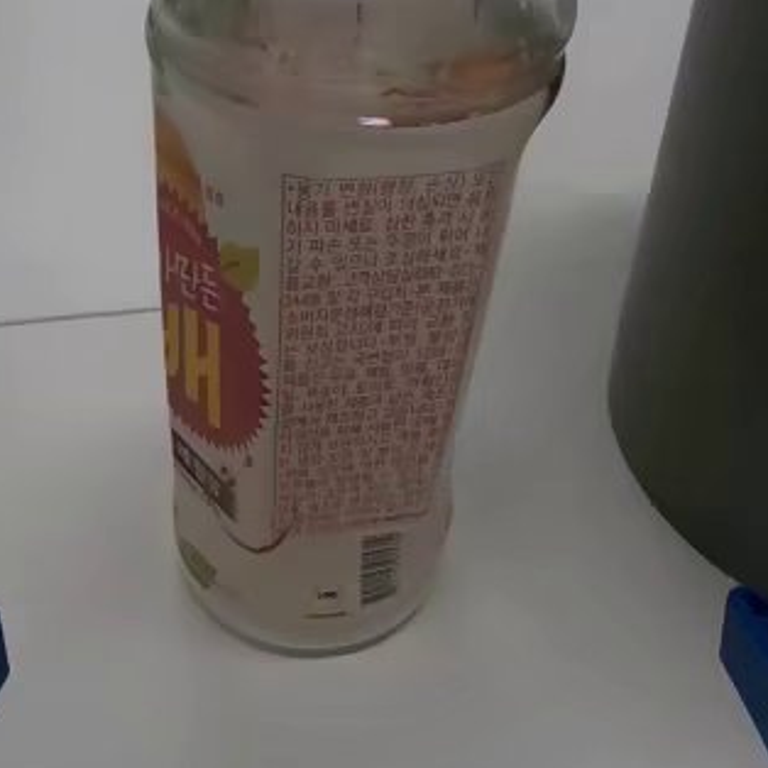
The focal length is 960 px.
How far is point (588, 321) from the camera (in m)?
0.327
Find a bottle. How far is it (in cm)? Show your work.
Location: (355, 204)
Edges: (152, 111), (546, 111)
Size in pixels = 546 - 152 = 394 px
True size: about 6.1 cm
Distance = focal length * true size / size in pixels = 960 * 6.1 / 394 = 14.9 cm
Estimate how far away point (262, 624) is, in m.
0.219
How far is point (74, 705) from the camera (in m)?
0.212
